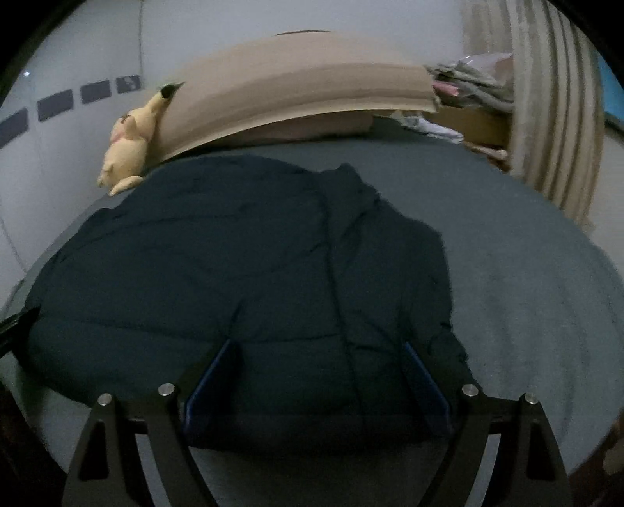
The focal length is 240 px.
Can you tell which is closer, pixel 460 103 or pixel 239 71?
pixel 239 71

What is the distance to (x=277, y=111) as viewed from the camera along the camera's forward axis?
22.73 inches

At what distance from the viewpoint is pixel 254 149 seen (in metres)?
0.642

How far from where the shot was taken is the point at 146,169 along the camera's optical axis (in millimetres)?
656

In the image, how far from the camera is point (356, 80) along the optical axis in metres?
0.517

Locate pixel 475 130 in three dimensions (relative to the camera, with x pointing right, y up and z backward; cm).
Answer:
(91.2, 81.3, -100.4)

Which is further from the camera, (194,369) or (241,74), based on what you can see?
(241,74)

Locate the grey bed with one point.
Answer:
(526, 281)

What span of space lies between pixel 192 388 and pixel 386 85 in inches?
29.99

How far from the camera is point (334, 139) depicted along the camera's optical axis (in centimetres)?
70.2

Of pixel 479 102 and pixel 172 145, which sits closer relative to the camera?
pixel 172 145

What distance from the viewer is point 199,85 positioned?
0.552 m

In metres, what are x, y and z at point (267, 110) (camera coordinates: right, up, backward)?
(-0.146, 0.463, -0.573)

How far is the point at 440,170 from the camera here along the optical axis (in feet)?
1.573

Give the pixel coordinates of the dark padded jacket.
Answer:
[249,273]

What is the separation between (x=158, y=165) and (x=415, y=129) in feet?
3.407

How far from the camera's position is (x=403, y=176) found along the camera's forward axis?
435mm

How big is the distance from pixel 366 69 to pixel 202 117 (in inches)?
20.04

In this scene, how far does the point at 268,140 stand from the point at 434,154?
0.508 metres
